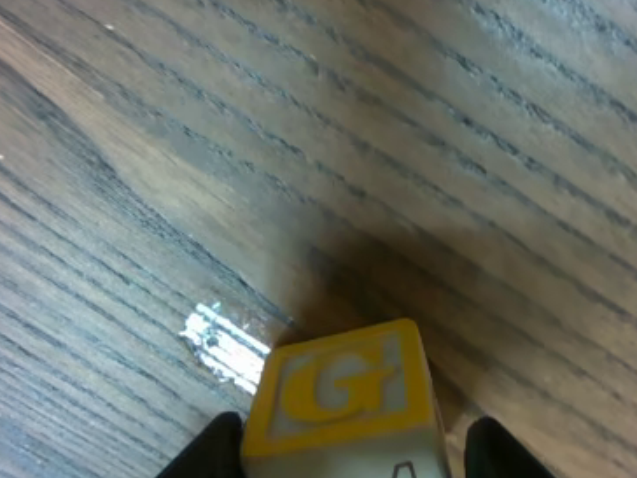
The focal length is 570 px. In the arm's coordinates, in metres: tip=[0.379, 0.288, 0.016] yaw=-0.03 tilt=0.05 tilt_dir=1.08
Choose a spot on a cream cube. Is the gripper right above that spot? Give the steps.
Cream cube: pixel (347, 470)
Where the gripper would land: (369, 445)
Gap right in the image ≈ -0.003 m
Gap up in the image ≈ 0.007 m, ignoring height (the point only appears below the landing spot because of the viewpoint)
Image right, in the arm's axes = (cos(yaw), sin(yaw)) = (cos(-0.03), sin(-0.03)) = (1.000, -0.030)
Image up, in the arm's axes = (-sin(yaw), cos(yaw)) = (0.030, 1.000)
Move = gap right × image right + gap up × image up = -0.003 × (1.000, -0.030) + 0.007 × (0.030, 1.000) = (-0.003, 0.007) m
Goal = tip + move = (0.379, 0.288) + (-0.003, 0.007) = (0.376, 0.295) m
Distance to move = √((-0.003)² + 0.007²) = 0.008 m
Lined up (within 0.02 m)? 0.008 < 0.02, so yes
